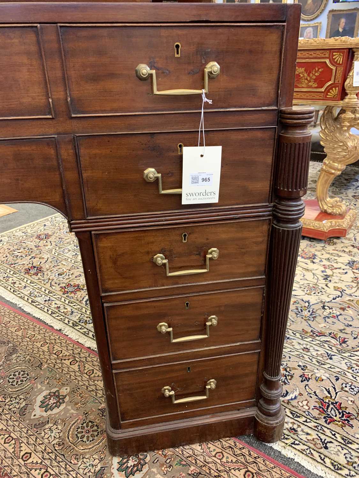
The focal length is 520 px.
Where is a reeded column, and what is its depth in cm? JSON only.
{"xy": [283, 259], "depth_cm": 104.5}
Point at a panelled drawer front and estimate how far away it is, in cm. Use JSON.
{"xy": [155, 48], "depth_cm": 86.4}
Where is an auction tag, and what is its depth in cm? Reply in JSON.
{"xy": [201, 174], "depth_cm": 95.9}
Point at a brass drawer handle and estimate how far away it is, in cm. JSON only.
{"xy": [208, 73], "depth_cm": 88.9}
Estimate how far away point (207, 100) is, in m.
0.905
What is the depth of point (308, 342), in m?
1.536
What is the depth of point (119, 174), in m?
0.940
